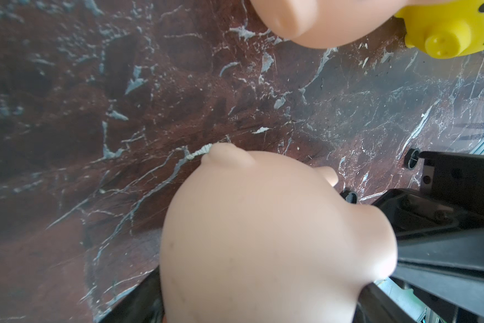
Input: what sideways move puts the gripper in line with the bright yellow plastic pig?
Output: The lateral offset of the bright yellow plastic pig from the gripper fingertips is 17cm to the right.
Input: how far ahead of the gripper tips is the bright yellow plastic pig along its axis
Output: Moving straight along its axis, the tool tip reaches the level of the bright yellow plastic pig after 13cm.
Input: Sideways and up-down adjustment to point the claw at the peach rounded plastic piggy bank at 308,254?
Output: To center the peach rounded plastic piggy bank at 308,254 on the tool axis, the gripper moves 2cm to the right and 3cm up.
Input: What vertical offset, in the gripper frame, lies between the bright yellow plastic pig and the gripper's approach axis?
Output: Measured in the wrist cam image, the bright yellow plastic pig's vertical distance from the end effector's aim line is 11cm up.
